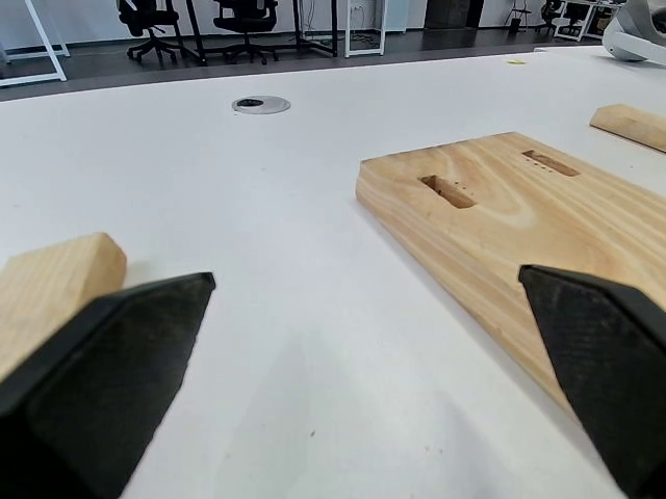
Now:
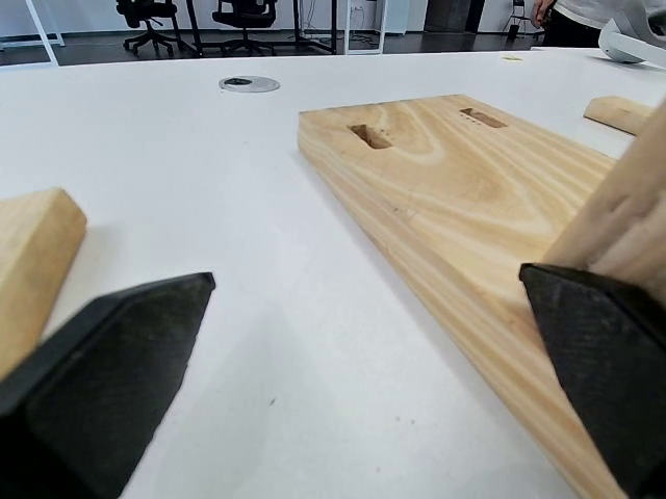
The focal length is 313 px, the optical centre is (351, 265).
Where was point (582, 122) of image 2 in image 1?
[590, 131]
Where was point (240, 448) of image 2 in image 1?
[288, 477]
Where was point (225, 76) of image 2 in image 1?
[236, 97]
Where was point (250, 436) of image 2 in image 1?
[295, 465]
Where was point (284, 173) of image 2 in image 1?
[302, 199]
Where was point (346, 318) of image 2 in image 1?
[371, 348]
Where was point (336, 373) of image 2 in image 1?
[367, 403]
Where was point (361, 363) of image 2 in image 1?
[389, 392]
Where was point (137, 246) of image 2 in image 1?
hidden
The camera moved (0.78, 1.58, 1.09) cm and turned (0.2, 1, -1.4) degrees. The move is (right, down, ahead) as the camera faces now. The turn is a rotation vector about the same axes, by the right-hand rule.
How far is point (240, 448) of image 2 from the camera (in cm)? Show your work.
Same point in image 1: (288, 477)
Lens distortion: small
With the camera's turn undone = (288, 477) rotated by (-0.2, -1, 1.4) degrees = (277, 478)
Parallax in x = 277 - 240 = 37 px
Pixels from centre = 277 - 351 = -74 px
Depth = (focal length * move right - pixels from centre * move ahead) / parallax = (313 * 0.78 - (-74) * 1.09) / 37 = (244.14 - (-80.66)) / 37 = 324.8 / 37 = 8.8 cm
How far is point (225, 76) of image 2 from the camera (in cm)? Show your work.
Same point in image 1: (236, 97)
Lens distortion: small
With the camera's turn undone = (236, 97) rotated by (-0.2, -1, 1.4) degrees = (234, 94)
Parallax in y = 94 - 76 = 18 px
Pixels from centre = 94 - 265 = -171 px
Depth = (focal length * move down - pixels from centre * move ahead) / parallax = (313 * 1.58 - (-171) * 1.09) / 18 = (494.54 - (-186.39)) / 18 = 680.93 / 18 = 37.8 cm
